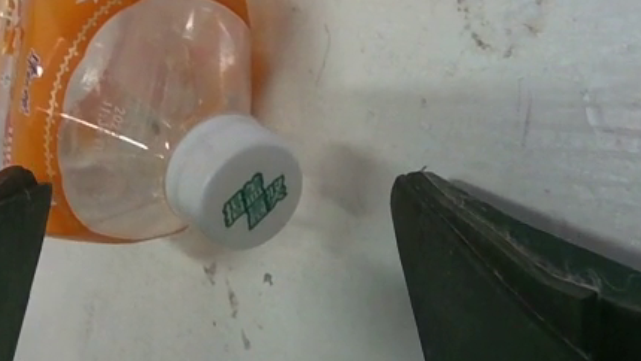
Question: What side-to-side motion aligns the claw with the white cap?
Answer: For the white cap: 0.004 meters to the right.

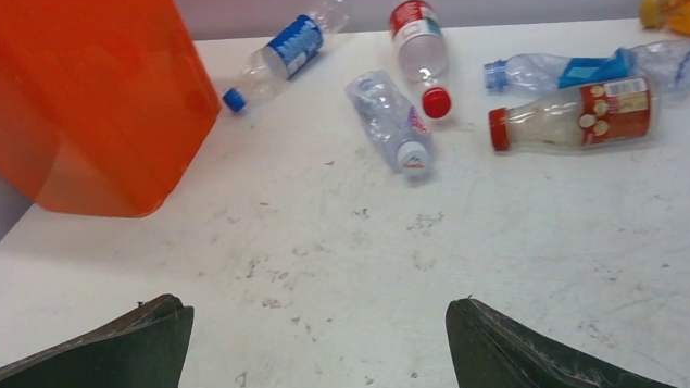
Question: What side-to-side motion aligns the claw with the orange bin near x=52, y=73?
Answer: For the orange bin: 0.255 meters to the left.

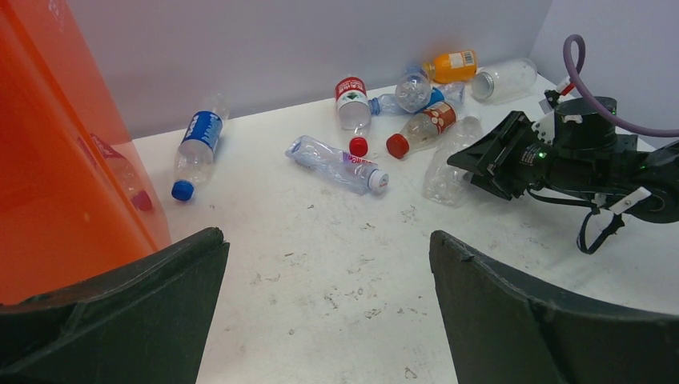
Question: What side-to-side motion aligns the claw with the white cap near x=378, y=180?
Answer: For the white cap near x=378, y=180: 0.064 meters to the right.

